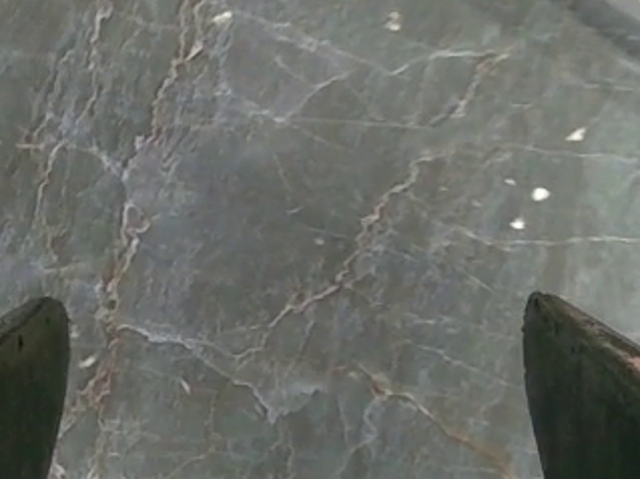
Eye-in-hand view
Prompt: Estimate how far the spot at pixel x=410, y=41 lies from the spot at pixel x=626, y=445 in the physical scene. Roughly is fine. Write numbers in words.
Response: nine centimetres

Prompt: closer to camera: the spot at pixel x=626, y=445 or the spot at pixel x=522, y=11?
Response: the spot at pixel x=626, y=445

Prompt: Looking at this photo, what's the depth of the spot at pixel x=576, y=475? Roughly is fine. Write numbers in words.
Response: twelve centimetres

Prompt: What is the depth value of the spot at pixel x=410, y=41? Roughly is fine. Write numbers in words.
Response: seventeen centimetres

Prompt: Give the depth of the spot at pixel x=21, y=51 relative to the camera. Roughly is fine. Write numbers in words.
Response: seventeen centimetres

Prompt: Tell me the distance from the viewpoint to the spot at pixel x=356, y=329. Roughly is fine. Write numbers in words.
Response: eighteen centimetres

